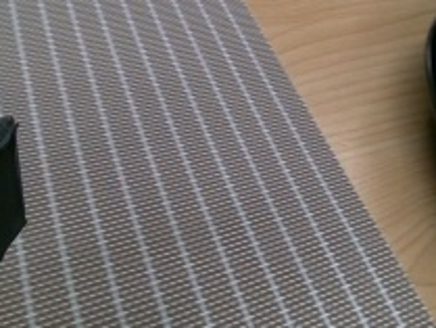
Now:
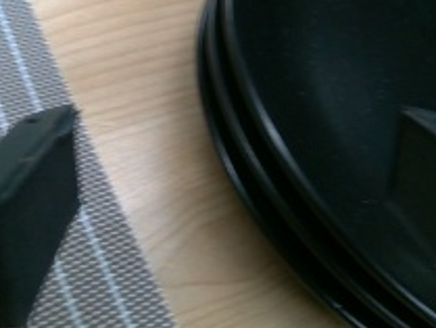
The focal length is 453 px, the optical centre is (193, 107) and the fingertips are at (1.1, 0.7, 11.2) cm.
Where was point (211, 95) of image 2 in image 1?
out of view
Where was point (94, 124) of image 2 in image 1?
[336, 142]
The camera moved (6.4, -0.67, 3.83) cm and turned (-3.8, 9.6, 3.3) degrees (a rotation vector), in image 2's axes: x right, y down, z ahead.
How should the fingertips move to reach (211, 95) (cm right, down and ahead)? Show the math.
Same point in image 1: out of view, so can't triangulate
Depth by eye: about 14.9 cm
Right of the camera = (x - centre x) * depth / focal length = (211 - 193) * 14.9 / 453 = 0.6 cm
Down from the camera = (y - centre y) * depth / focal length = (95 - 107) * 14.9 / 453 = -0.4 cm
From the fingertips = (right, down, depth) - fingertips = (0.6, -0.4, 14.9) - (1.1, 0.7, 11.2) = (-0.5, -1.1, 3.7) cm
Between the fingers? no
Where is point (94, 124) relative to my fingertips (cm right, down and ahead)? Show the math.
Same point in image 1: (336, 142)
Lens distortion: small
Without the rotation = (336, 142) rotated by (3.8, -9.6, -3.3) degrees = (257, 105)
Parallax in x = 257 - 94 = 163 px
Pixels from centre = 257 - 193 = 64 px
Depth = (focal length * move right - pixels from centre * move ahead) / parallax = (453 * 6.4 - 64 * 3.83) / 163 = (2899.2 - 245.12) / 163 = 2654.08 / 163 = 16.3 cm
Right of the camera = (x - centre x) * depth / focal length = (94 - 193) * 16.3 / 453 = -3.6 cm
Down from the camera = (y - centre y) * depth / focal length = (124 - 107) * 16.3 / 453 = 0.6 cm
From the fingertips = (right, down, depth) - fingertips = (-3.6, 0.6, 16.3) - (1.1, 0.7, 11.2) = (-4.7, -0.1, 5.1) cm
Between the fingers? no
